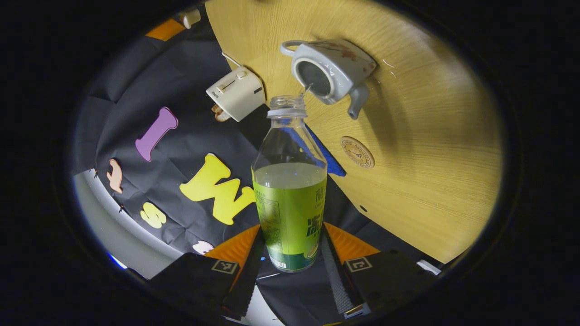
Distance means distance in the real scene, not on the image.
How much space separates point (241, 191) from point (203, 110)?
0.474m

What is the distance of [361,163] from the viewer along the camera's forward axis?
0.332 m

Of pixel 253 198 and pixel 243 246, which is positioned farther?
pixel 253 198

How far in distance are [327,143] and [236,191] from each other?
48.0 centimetres

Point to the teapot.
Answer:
(328, 68)

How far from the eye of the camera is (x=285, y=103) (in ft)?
0.295

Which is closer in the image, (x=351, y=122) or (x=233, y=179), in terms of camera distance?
(x=351, y=122)

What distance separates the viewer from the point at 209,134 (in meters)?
0.563

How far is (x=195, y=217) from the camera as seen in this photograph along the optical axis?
0.650m

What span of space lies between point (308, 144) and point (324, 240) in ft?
0.304

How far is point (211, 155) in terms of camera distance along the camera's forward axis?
23.16 inches

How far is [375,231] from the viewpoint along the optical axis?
2.406 ft

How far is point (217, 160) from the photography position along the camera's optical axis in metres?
0.599

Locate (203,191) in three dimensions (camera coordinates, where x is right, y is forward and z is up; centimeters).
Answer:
(-43.3, 62.0, -14.1)

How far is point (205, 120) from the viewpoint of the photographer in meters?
0.547

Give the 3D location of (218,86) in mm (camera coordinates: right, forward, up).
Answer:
(-212, 325, 267)

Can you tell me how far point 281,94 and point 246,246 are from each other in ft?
1.330

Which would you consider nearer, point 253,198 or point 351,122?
point 351,122
